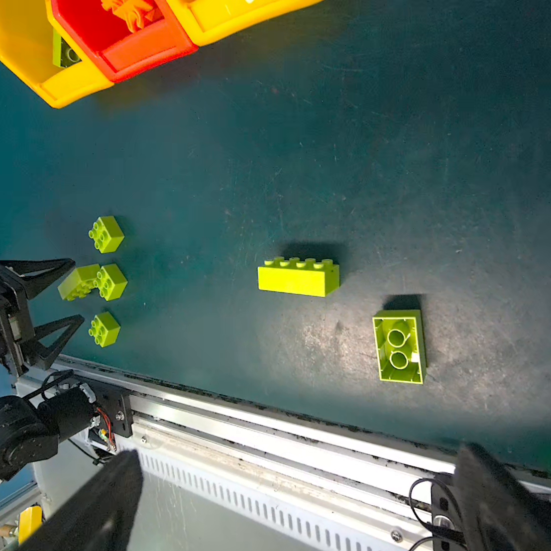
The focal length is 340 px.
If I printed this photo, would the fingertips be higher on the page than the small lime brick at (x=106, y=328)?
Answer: No.
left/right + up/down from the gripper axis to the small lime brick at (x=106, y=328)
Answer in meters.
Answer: Move 0.238 m left and 0.176 m down.
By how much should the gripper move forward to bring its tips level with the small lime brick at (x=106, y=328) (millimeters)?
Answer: 315 mm in the pointing direction.
